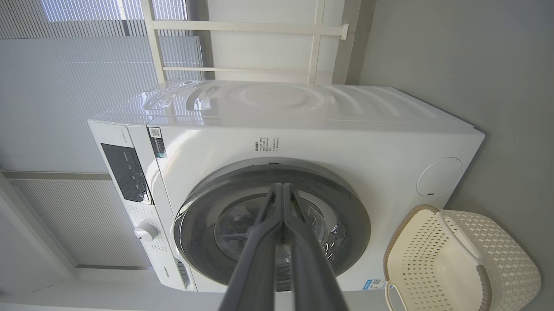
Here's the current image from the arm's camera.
What depth does the camera see point (413, 184) at? No need to be exact. Reply in plain English.
Answer: The scene depth at point (413, 184) is 46cm.
How far does the camera sit from point (111, 79)? No need to be exact. Reply in plain English.
Answer: Point (111, 79) is at a depth of 105cm.
Can you measure point (304, 139) to point (111, 79)? No need to be exact. Reply in plain English.
Answer: In the real scene, point (304, 139) and point (111, 79) are separated by 116cm, point to point.
